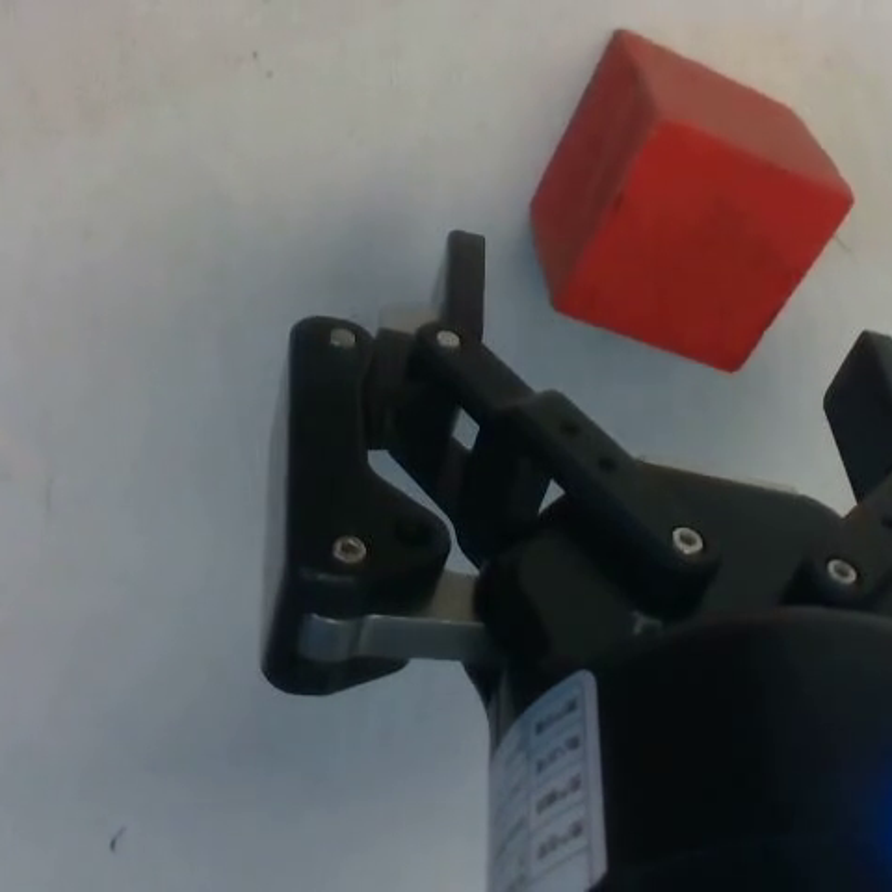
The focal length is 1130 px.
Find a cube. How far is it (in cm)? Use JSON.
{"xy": [692, 199], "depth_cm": 23.4}
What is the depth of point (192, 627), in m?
0.368
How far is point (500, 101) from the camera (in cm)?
26.7
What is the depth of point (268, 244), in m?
0.284
